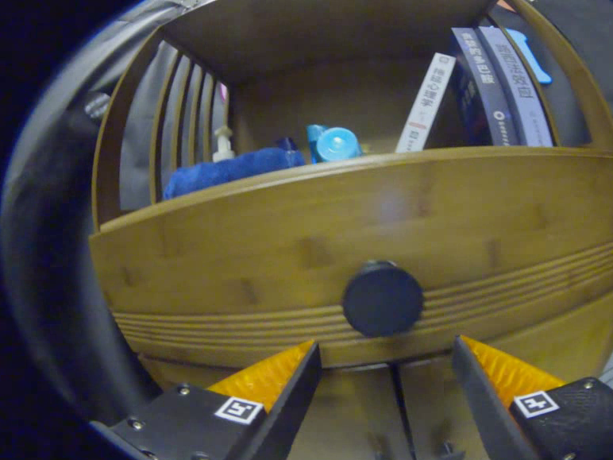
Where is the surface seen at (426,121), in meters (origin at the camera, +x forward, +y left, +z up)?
(0.302, -0.152, 0.177)

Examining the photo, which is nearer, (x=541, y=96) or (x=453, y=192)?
(x=453, y=192)

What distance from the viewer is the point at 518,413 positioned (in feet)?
0.131

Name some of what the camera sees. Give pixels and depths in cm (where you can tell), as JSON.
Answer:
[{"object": "blue bottle cap", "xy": [336, 143], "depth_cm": 18.4}, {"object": "bamboo cabinet", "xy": [206, 267], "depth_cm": 17.7}, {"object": "wide drawer", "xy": [491, 218], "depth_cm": 13.2}, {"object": "blue cloth", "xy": [229, 172], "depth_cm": 28.1}, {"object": "round dark knob", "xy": [383, 299]}]

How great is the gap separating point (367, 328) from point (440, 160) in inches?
4.75

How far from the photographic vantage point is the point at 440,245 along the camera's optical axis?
0.465ft

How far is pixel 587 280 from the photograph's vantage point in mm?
110

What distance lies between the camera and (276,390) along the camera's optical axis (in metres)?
0.091

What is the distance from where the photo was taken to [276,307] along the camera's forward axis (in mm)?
170

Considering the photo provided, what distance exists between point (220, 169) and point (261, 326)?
0.199 m

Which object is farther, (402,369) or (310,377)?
(402,369)

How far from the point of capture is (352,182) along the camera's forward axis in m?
0.150

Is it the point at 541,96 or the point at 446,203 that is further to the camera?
the point at 541,96

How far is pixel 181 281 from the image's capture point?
0.184 meters

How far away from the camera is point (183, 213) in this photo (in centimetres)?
17.6

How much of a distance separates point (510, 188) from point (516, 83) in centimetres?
21.1

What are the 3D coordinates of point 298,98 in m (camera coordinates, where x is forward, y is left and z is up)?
(0.515, 0.040, 0.333)

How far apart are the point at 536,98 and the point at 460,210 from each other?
0.235 meters
